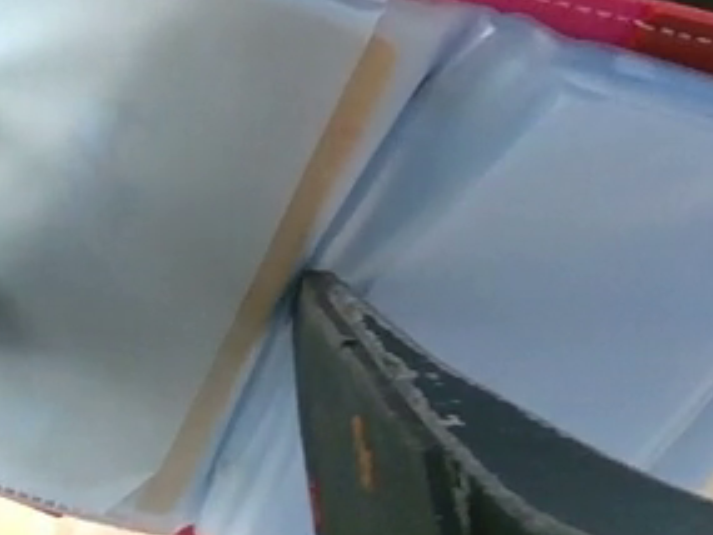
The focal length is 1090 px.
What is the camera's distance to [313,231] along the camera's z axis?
13.8 centimetres

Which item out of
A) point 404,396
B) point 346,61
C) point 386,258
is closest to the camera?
point 404,396

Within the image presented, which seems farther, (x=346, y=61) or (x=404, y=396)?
(x=346, y=61)

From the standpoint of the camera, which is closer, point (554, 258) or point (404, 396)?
point (404, 396)

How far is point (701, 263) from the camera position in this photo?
14.8cm

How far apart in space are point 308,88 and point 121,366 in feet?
0.157

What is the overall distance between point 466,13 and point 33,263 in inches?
2.45

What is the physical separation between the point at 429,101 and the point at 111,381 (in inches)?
2.26

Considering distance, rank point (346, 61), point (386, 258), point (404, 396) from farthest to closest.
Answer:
point (386, 258) > point (346, 61) > point (404, 396)

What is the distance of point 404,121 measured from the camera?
0.433 ft

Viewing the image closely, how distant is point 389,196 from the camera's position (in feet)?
0.456

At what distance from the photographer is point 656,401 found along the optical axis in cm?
16.0

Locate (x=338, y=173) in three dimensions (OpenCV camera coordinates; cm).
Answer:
(-0.2, -1.1, 13.2)

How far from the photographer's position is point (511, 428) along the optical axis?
0.097m

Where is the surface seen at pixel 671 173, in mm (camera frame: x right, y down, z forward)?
(37, -12, 141)

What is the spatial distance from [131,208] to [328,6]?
3.7 cm

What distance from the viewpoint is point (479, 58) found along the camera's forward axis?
0.131 meters

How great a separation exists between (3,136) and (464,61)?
5.6cm

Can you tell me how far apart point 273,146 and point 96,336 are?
3.7 cm

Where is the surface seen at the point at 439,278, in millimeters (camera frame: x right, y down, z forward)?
(10, 1, 147)

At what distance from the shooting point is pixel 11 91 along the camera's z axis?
0.409 feet

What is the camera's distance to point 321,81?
12.6 centimetres

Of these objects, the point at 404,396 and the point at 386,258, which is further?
the point at 386,258
